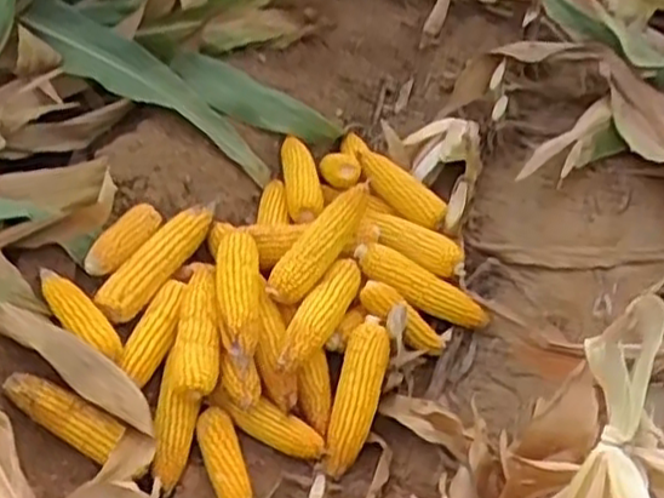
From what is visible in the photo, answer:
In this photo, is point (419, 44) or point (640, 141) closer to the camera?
point (640, 141)

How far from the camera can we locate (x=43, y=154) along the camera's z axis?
4.001ft

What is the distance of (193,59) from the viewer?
1294mm

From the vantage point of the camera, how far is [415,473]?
1039mm

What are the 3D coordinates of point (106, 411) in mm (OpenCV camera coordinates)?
(-256, 184, 945)

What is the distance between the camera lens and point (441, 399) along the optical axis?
1.09 m

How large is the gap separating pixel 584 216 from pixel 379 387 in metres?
0.45

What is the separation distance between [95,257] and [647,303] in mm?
696

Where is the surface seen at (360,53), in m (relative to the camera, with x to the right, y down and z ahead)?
(0.053, -0.360, 1.544)

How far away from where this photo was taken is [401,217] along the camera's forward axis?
1218 millimetres

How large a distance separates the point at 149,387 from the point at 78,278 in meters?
0.17

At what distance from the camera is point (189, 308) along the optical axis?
106.8 centimetres

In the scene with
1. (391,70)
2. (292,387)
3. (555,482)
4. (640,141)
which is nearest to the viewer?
(555,482)

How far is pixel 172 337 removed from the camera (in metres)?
1.04

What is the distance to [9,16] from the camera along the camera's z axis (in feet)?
3.87

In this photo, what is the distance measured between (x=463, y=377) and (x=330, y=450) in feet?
0.75

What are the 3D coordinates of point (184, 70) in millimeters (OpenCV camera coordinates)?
(-225, -273, 1276)

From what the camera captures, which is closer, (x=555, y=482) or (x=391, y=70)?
(x=555, y=482)

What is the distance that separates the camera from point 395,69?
1.55 metres

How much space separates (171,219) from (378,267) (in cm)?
30.0

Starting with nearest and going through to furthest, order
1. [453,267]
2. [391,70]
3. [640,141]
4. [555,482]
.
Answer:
[555,482] < [453,267] < [640,141] < [391,70]

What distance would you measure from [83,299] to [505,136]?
0.76 m
